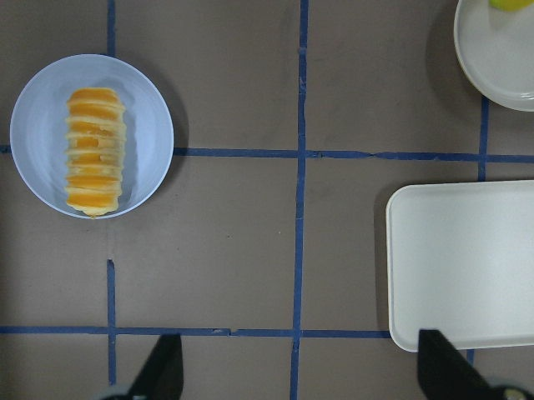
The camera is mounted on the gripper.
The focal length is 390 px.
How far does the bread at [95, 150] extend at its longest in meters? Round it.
0.15 meters
